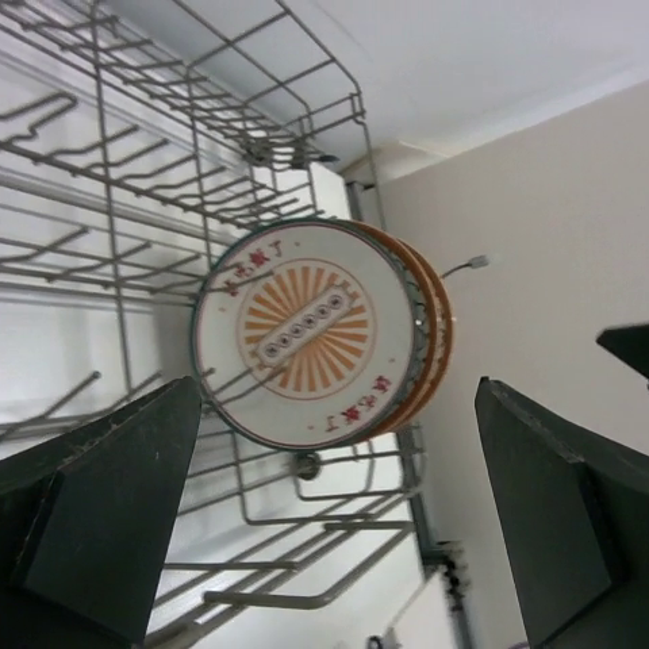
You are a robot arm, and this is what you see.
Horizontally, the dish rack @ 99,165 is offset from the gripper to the left.
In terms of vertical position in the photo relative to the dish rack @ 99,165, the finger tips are further down.
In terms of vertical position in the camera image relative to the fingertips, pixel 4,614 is further down.
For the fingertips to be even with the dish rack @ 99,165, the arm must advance 11.2 in.
